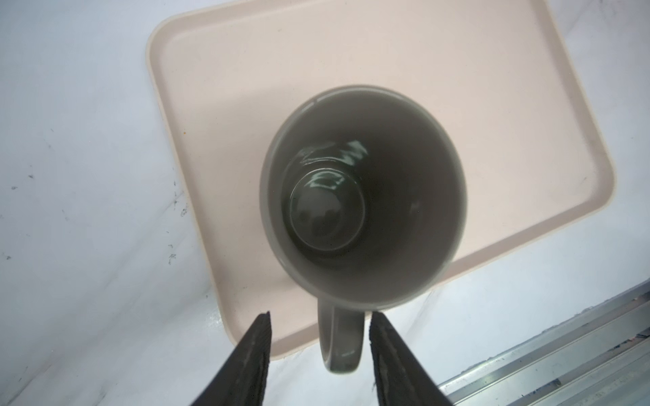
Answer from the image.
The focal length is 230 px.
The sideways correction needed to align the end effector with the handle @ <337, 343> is 0.3 inches right.
